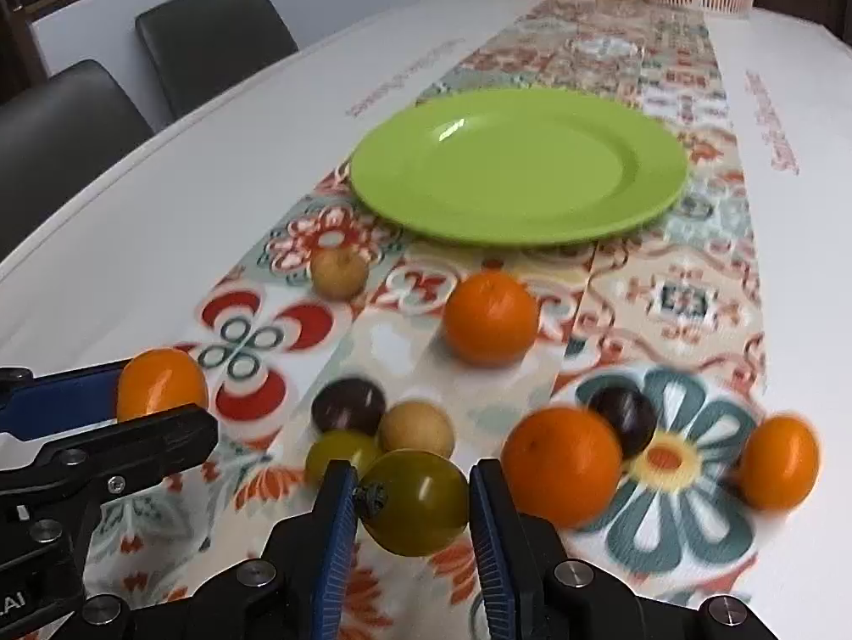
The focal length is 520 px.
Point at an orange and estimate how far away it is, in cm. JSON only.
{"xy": [563, 455], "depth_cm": 14.7}
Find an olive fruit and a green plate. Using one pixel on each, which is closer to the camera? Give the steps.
Olive fruit: pixel (412, 505), depth ~ 10.8 cm
Green plate: pixel (497, 168), depth ~ 32.9 cm
Compare the depths: 10.8 < 32.9
Closer to the camera: olive fruit
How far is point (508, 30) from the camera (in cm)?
62.5
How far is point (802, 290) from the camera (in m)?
0.22
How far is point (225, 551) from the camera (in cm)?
17.3
